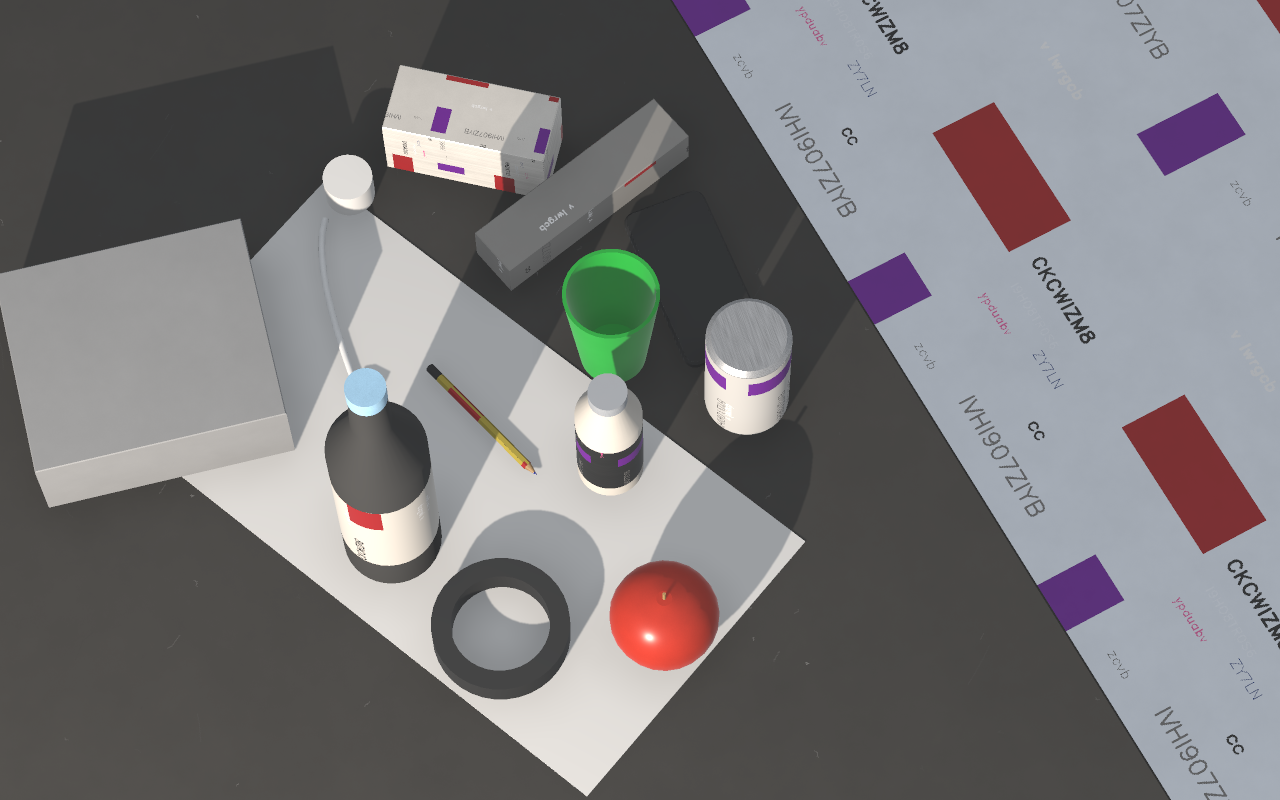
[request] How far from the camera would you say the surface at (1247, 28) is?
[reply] 4.12 m.
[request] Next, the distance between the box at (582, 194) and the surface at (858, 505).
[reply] 0.33 m.
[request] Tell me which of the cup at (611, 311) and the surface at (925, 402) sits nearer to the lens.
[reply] The cup at (611, 311).
